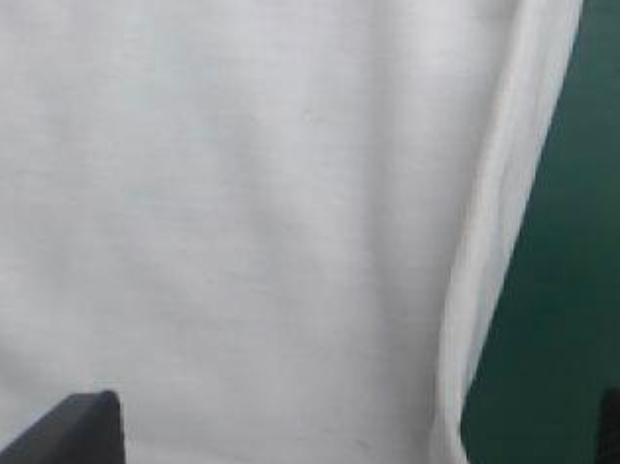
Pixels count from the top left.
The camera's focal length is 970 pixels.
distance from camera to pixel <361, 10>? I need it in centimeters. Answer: 21.3 cm
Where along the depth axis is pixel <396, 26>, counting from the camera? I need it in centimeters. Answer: 21.2 cm
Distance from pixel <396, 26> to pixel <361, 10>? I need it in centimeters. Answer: 0.9 cm
